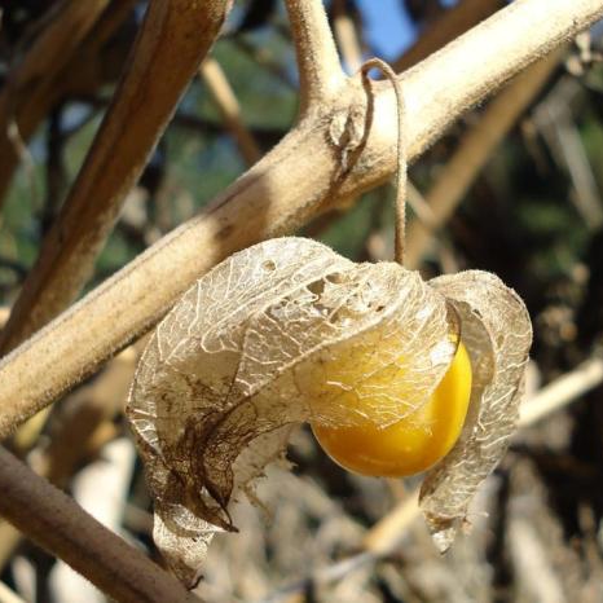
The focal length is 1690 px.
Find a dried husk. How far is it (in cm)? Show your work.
Location: (313, 374)
Endpoints: (131, 425), (527, 320)
Size in the image = √((527 - 131)² + (425 - 320)²) = 410 px
Real size ≈ 4.2 cm
Distance = focal length × real size / size in the image = 1690 × 4.2 / 410 = 17.3 cm
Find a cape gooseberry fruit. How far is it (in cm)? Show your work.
Location: (406, 432)
Endpoints: (340, 465), (470, 396)
Size in the image = √((470 - 340)² + (465 - 396)²) = 147 px
Real size ≈ 1.6 cm
Distance = focal length × real size / size in the image = 1690 × 1.6 / 147 = 18.4 cm
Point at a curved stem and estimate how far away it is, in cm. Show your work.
Location: (400, 149)
Endpoints: (382, 61), (400, 263)
Size in the image = √((400 - 382)² + (263 - 61)²) = 203 px
Real size ≈ 2.0 cm
Distance = focal length × real size / size in the image = 1690 × 2.0 / 203 = 16.7 cm
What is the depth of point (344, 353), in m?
0.175
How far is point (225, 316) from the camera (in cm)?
16.7
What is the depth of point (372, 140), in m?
0.167
